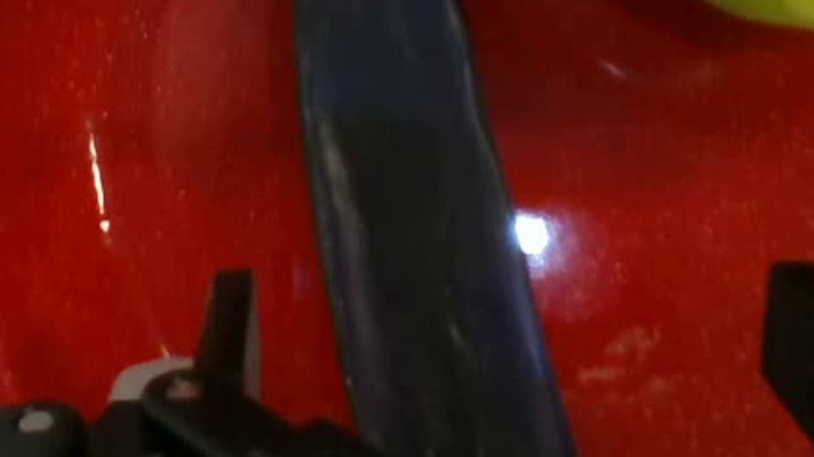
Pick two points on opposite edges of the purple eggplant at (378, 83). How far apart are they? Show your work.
Real size ≈ 3.3 cm
Opposite edges: (300, 101), (473, 63)
Size in the image = √((473 − 300)² + (101 − 63)²) = 177 px
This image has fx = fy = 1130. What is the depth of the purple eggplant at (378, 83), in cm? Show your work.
Distance = focal length × real size / size in the image = 1130 × 3.3 / 177 = 21.1 cm
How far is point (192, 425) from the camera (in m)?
0.122
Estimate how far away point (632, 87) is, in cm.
24.2
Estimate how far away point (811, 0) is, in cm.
19.7
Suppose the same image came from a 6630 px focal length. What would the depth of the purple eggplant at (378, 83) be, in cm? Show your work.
Distance = focal length × real size / size in the image = 6630 × 3.3 / 177 = 123.6 cm
